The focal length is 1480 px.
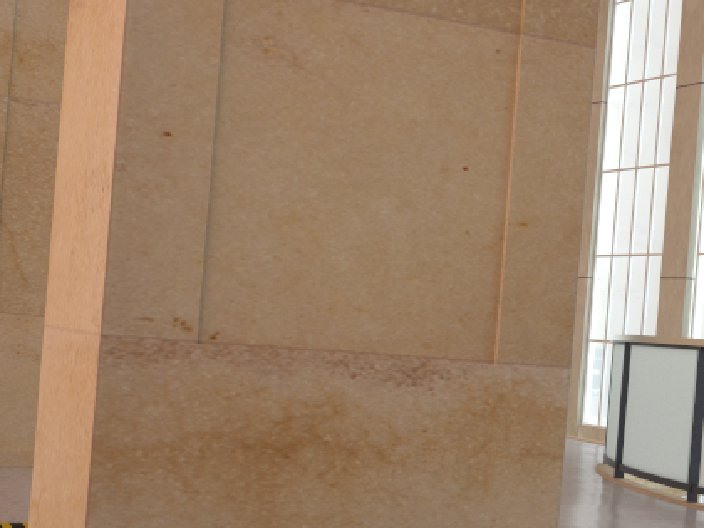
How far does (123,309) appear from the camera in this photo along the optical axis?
832cm

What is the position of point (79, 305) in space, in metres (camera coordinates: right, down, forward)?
(-1.56, 0.25, 8.77)

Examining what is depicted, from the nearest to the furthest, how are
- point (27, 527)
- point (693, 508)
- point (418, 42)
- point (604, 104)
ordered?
point (418, 42)
point (27, 527)
point (693, 508)
point (604, 104)

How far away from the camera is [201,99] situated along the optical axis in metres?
8.51

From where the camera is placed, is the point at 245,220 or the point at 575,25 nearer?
the point at 245,220

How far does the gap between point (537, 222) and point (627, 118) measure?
65.4 feet

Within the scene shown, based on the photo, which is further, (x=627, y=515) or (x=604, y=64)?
(x=604, y=64)

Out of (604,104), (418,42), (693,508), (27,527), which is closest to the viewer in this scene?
(418,42)

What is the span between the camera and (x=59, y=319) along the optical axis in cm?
923

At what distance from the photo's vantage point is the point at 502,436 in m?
9.24

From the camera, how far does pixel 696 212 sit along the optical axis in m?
26.2

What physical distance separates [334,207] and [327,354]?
87cm

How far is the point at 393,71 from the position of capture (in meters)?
9.00

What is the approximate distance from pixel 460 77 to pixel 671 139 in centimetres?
1883

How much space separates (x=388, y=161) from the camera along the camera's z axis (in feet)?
29.5

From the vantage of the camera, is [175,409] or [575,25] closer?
[175,409]

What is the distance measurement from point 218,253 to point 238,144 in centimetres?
63

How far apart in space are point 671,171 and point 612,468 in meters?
9.29

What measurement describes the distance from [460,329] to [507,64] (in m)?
1.68

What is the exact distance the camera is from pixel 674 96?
27.3m

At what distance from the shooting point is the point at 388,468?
894 centimetres

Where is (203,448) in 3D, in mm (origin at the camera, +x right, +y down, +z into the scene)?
(-836, 1050, 8497)

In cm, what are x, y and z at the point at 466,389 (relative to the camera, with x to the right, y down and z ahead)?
(71, 78, 915)
